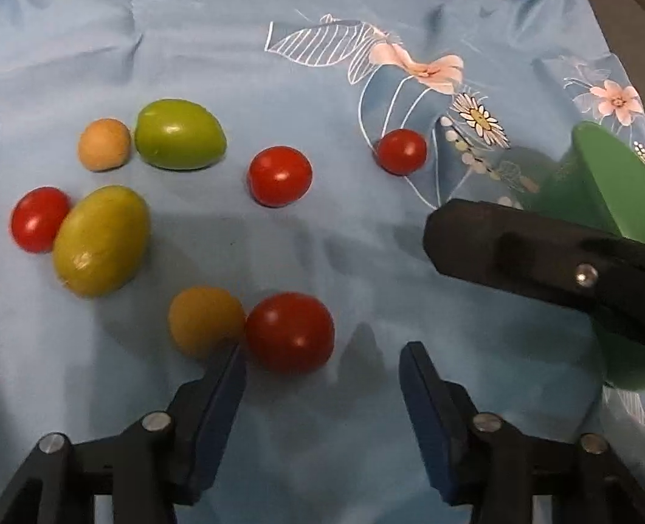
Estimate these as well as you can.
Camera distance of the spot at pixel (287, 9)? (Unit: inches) roughly 11.2 inches
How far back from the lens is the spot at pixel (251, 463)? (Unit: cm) roughly 11.8 centimetres
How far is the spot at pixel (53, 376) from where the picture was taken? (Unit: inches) roughly 4.2 inches
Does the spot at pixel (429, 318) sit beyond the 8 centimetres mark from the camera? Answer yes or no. yes
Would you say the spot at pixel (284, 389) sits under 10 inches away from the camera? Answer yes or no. yes
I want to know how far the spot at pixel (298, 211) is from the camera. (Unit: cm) roughly 18.0 centimetres
